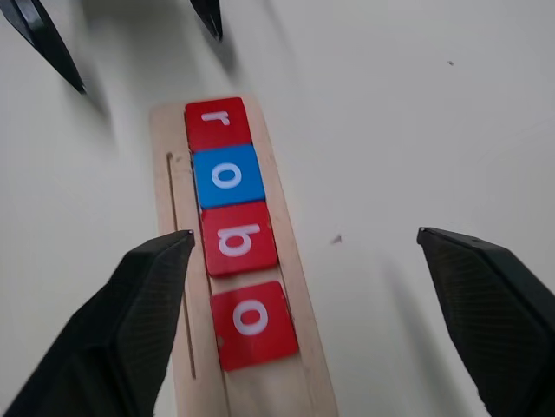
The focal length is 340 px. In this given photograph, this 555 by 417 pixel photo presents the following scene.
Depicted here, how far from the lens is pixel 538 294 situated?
0.210ft

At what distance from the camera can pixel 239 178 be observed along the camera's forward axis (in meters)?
0.154

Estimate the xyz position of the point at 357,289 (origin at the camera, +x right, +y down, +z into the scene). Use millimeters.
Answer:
(38, 36, 151)

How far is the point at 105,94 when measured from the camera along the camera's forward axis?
0.185 m

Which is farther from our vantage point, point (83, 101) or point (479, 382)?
point (83, 101)

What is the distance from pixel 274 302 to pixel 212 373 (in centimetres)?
3.4

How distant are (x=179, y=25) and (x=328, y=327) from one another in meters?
0.189

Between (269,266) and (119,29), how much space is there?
167mm

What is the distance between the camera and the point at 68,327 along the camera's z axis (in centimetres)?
5.9

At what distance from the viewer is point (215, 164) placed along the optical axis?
0.156m

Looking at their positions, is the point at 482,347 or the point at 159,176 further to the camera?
the point at 159,176

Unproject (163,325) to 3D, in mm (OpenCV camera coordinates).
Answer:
(-25, 26, 77)

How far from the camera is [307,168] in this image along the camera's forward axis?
0.173 m

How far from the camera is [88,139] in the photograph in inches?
6.88

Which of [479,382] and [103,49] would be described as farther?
[103,49]

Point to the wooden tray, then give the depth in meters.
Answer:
[269,390], 0.126 meters

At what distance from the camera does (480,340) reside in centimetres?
7.4

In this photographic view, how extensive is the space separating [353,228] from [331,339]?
0.167ft
